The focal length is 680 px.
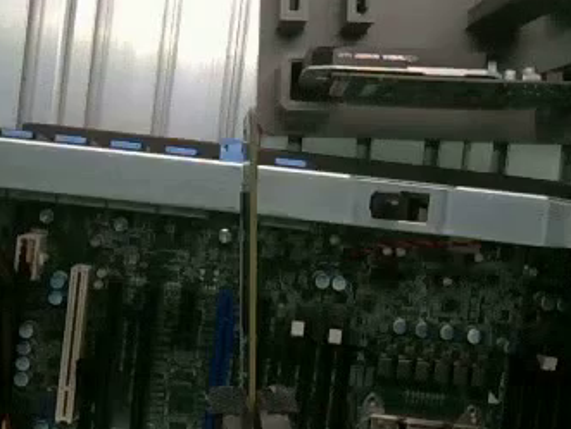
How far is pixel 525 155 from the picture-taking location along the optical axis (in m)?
0.412

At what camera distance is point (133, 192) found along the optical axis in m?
0.223

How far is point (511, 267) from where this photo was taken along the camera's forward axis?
0.394 m

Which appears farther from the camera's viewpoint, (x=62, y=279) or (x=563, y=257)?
(x=563, y=257)

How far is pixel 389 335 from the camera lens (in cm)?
38.8

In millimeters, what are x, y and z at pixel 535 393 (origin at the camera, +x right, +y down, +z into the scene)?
(137, 99, 396)

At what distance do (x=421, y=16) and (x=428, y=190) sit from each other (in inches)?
7.60

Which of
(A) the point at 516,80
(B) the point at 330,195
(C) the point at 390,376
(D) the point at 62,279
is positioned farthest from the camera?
(C) the point at 390,376

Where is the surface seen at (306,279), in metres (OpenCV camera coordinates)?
(0.011, 0.036, 0.383)

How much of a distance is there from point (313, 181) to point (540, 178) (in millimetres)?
231

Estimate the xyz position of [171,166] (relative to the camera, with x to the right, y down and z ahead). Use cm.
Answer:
(-3.8, -1.6, 22.2)

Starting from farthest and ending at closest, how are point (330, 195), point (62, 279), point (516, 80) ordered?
point (62, 279) > point (516, 80) > point (330, 195)

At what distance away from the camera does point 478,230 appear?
236 millimetres

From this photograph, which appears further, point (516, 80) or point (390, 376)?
point (390, 376)

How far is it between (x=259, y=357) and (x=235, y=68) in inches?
6.49

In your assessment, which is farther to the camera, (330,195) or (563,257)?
(563,257)

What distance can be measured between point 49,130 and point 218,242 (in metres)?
0.114

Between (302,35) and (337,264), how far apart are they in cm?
13.0

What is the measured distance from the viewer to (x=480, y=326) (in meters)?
0.394

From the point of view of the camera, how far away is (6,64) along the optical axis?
37.6 cm

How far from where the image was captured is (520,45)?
15.79 inches

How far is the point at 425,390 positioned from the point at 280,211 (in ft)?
0.677

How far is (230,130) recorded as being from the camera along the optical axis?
1.276 ft
